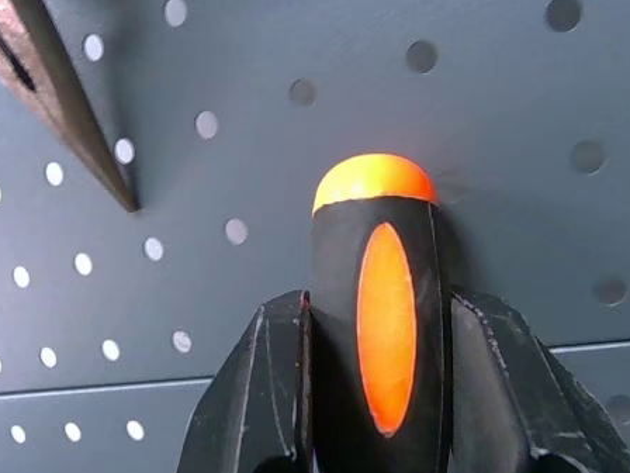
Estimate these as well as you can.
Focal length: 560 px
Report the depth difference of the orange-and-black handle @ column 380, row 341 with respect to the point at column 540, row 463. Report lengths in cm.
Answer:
2.5
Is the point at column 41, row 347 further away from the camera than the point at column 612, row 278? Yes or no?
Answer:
yes
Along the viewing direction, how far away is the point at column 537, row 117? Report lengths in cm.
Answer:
10.1
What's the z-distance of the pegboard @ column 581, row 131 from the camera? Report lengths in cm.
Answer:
9.9
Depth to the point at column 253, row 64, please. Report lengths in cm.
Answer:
11.9
